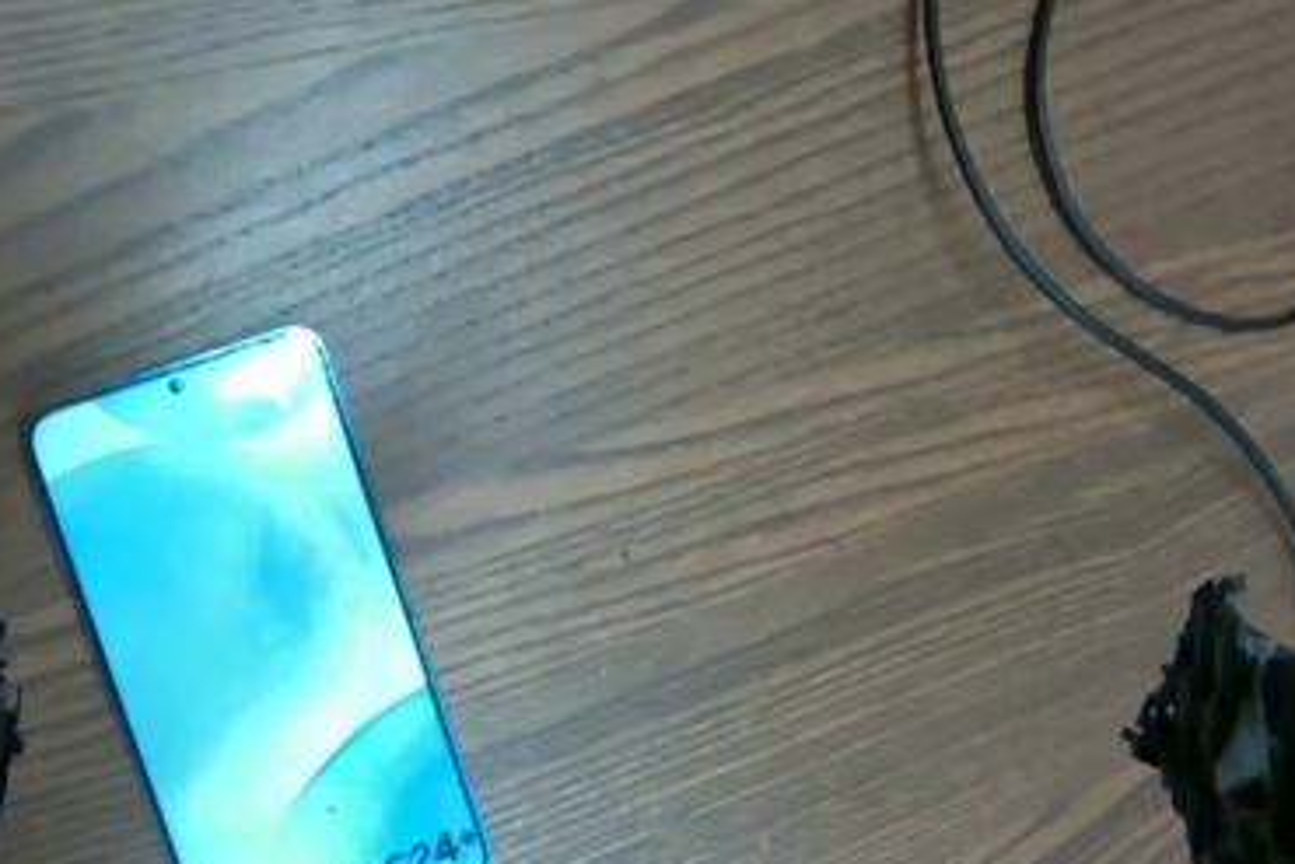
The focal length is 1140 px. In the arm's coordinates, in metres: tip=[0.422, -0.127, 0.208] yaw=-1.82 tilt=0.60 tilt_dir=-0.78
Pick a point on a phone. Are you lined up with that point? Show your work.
Phone: pixel (218, 529)
Where the gripper would land, going straight down: (282, 462)
Offset right in the image ≈ -0.015 m
Offset up in the image ≈ -0.016 m
Image right, in the arm's axes = (cos(yaw), sin(yaw)) = (cos(-1.82), sin(-1.82)) = (-0.247, -0.969)
Image up, in the arm's axes = (-sin(yaw), cos(yaw)) = (0.969, -0.247)
Move = offset right × image right + offset up × image up = -0.015 × (-0.247, -0.969) + (-0.016) × (0.969, -0.247) = (-0.012, 0.018) m
Goal = tip + move = (0.422, -0.127) + (-0.012, 0.018) = (0.410, -0.109) m
Distance to move = √((-0.012)² + 0.018²) = 0.022 m
Lined up (within 0.02 m)? 0.022 ≥ 0.02, so no
